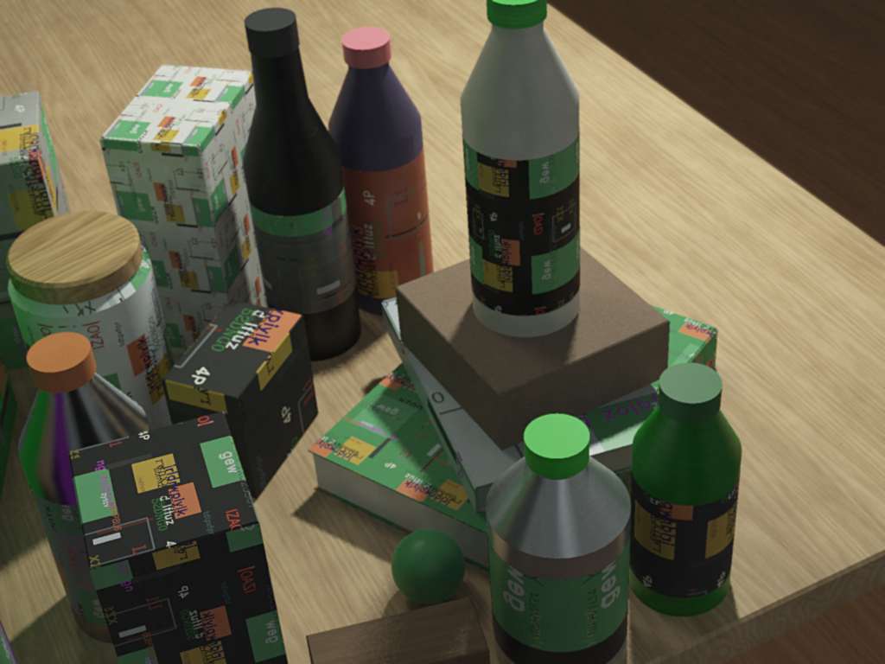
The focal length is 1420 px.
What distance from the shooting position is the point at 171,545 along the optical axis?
54.2cm

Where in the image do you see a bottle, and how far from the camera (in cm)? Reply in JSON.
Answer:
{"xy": [522, 175], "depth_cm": 72.5}

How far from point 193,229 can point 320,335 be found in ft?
0.358

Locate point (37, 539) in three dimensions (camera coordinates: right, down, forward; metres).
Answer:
(-0.235, 0.121, 0.822)

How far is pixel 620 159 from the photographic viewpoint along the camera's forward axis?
1106 mm

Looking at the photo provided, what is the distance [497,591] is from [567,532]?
0.209ft

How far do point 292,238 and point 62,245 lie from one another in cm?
14.1

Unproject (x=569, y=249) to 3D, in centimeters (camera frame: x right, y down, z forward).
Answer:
(6.9, -4.5, 76.8)

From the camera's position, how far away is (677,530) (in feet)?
2.325

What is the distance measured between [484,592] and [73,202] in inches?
20.38

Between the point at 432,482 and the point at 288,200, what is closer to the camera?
the point at 432,482

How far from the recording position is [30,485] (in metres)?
0.703

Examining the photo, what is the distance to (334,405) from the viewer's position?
0.898 meters

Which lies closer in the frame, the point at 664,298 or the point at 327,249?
the point at 327,249

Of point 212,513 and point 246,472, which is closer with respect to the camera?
point 212,513

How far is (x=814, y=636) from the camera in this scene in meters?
1.786

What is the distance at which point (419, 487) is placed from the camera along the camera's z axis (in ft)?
2.598

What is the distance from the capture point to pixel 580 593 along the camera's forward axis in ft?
2.188
